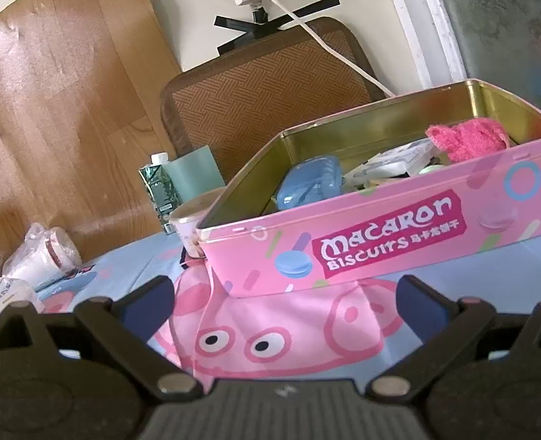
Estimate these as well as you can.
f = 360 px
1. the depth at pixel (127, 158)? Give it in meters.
0.630 meters
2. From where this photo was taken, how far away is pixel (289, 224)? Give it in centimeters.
25.7 centimeters
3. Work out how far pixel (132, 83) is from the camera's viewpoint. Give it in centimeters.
57.5 centimeters
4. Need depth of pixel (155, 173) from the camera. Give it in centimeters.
57.1 centimeters
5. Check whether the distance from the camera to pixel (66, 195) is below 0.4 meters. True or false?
false
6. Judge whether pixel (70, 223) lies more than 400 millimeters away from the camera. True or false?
true
